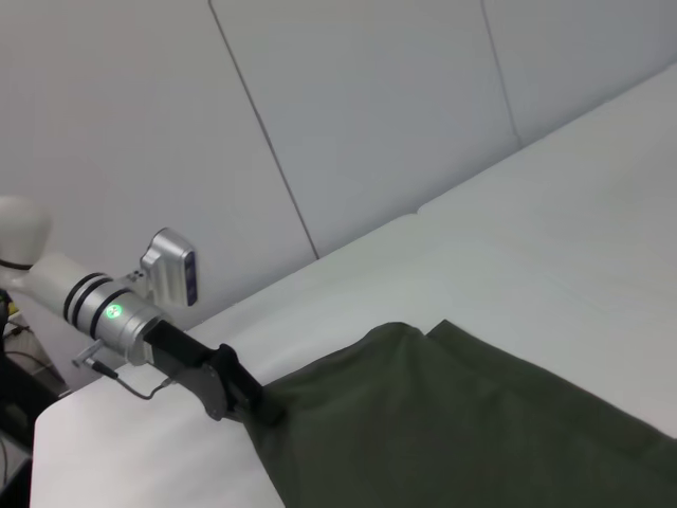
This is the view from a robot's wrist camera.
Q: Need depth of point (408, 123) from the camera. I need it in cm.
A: 97.3 centimeters
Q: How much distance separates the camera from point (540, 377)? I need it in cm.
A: 52.0 centimeters
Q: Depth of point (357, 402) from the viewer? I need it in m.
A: 0.575 meters
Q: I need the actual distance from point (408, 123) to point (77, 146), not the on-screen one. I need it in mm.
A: 466 millimeters
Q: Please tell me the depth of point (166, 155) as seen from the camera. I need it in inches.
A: 34.0 inches
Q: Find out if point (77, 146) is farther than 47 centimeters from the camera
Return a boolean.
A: true
